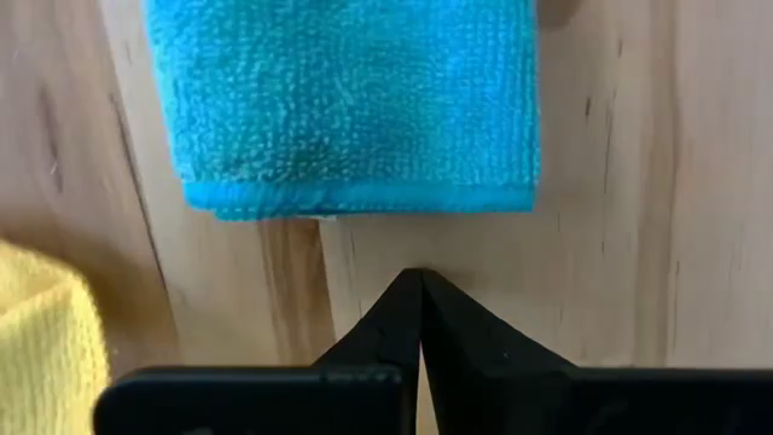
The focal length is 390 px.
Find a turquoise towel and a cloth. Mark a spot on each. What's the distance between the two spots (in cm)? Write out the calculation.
Turquoise towel: at (353, 104), depth ≈ 7.9 cm
Cloth: at (52, 343), depth ≈ 9.4 cm
Difference across the image ≈ 9.1 cm
Depth difference = 9.4 − 7.9 = 1.5 cm
Distance = √(difference across the image² + depth difference²) = √(9.1² + 1.5²) = 9.2 cm
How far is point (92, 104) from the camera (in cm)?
9.3
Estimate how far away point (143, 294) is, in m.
0.104
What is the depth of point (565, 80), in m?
0.096
